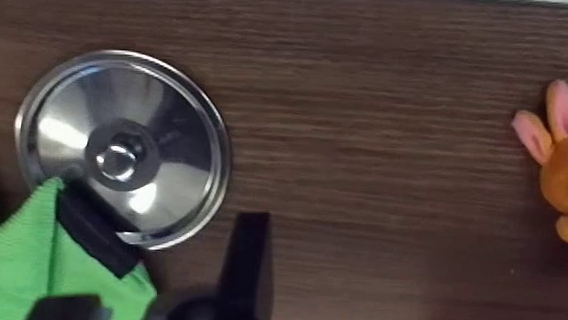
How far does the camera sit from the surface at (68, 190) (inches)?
14 inches
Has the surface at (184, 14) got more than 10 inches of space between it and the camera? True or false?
true
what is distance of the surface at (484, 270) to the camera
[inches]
14 inches
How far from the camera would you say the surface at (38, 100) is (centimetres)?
34 centimetres
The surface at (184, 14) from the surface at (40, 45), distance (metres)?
0.07 metres
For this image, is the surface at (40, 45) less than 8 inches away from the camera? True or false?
false
